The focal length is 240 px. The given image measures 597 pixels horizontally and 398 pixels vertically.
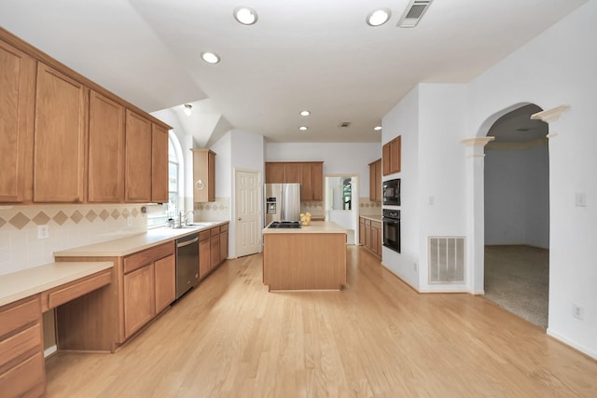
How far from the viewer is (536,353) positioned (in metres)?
1.97

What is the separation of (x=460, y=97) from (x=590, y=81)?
4.79 ft

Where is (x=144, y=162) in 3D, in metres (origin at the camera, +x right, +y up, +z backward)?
(-1.75, 0.41, -2.72)

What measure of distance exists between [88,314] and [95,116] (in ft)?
5.58

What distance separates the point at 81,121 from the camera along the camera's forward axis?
1.92m

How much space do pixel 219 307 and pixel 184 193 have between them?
2.78 metres

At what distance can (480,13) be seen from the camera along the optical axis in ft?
6.57

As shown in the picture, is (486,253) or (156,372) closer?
(156,372)

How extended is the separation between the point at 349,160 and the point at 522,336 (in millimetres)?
5030

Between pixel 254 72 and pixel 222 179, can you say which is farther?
pixel 222 179

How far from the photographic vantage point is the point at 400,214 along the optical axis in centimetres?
381

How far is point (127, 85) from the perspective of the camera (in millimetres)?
2746

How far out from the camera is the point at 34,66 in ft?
5.11

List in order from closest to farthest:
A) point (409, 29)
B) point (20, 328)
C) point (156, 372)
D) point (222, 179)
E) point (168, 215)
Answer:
1. point (20, 328)
2. point (156, 372)
3. point (409, 29)
4. point (168, 215)
5. point (222, 179)

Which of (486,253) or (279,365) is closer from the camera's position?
(279,365)

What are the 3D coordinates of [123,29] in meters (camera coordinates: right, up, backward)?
(-1.52, 1.47, -2.08)

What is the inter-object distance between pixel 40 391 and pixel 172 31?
9.37 feet

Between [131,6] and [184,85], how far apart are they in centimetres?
124

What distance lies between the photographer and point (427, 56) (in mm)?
2621

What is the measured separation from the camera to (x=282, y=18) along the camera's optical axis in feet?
6.70

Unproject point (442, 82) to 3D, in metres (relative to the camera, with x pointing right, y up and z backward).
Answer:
(1.96, 1.59, -3.26)

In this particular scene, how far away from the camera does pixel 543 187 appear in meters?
6.16

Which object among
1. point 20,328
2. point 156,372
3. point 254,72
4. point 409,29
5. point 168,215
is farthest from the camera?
point 168,215
